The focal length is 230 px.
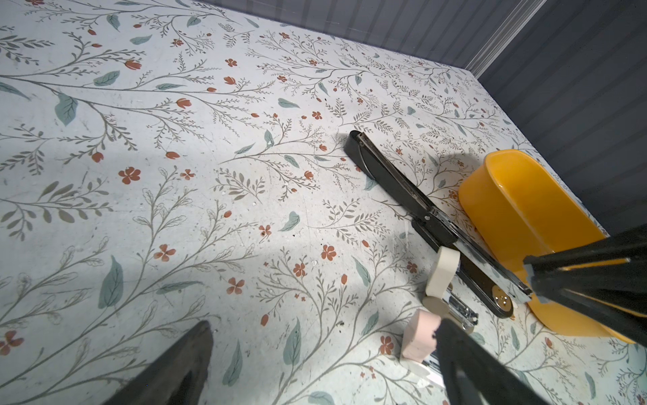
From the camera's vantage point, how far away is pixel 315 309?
8.11 inches

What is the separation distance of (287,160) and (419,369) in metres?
0.238

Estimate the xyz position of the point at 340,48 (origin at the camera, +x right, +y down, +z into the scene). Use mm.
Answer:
(35, -300, 474)

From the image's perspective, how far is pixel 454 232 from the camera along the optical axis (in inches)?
10.93

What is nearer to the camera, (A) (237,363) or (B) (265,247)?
(A) (237,363)

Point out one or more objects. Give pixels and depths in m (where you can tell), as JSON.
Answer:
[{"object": "pink stapler", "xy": [418, 336], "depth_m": 0.161}, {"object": "yellow bin", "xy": [518, 210]}]

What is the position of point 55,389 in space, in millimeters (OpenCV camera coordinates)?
(-158, 103, 133)

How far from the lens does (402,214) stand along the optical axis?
0.302 m

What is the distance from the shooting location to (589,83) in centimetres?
53.3

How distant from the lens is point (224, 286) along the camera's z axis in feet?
0.624

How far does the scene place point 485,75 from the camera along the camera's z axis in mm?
731

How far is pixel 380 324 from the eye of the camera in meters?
0.220

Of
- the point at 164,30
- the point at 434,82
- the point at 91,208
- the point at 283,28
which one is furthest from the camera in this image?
the point at 434,82

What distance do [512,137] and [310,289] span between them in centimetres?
63.8

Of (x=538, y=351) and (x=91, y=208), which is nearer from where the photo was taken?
(x=91, y=208)

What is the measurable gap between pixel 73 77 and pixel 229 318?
0.280 m

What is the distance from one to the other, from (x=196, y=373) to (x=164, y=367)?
1.9 centimetres

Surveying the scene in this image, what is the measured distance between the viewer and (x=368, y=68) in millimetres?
475
